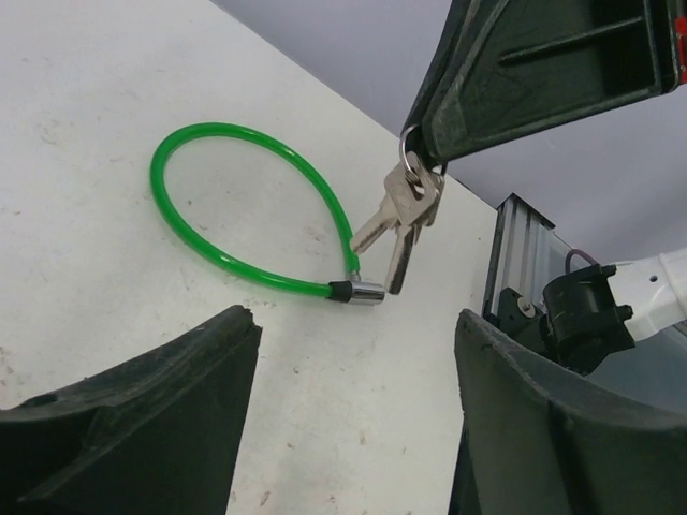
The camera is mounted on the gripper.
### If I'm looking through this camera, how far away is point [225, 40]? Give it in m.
0.602 m

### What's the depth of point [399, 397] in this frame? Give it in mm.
436 mm

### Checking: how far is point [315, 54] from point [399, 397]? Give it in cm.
51.5 cm

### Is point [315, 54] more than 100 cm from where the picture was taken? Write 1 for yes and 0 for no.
0

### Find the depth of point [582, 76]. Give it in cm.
13.9 cm

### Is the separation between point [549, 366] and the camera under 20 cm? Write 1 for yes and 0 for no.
1

